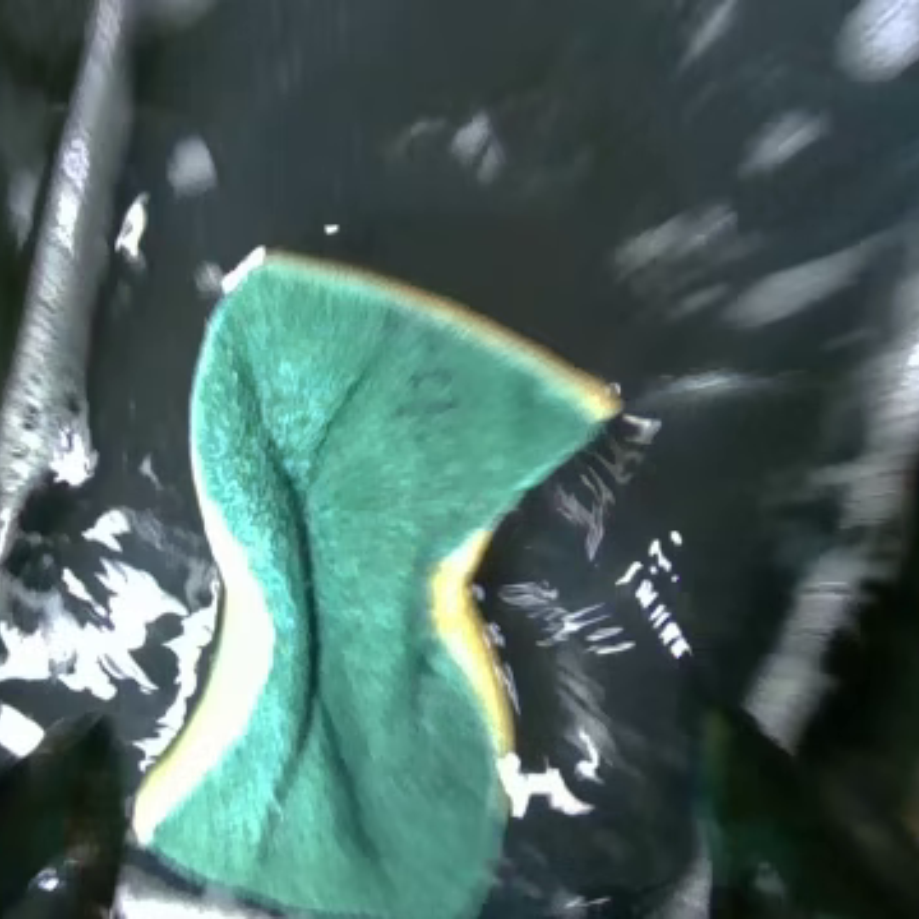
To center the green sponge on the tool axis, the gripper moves 0.004 m left and 0.018 m up.
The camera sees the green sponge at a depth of 0.139 m.
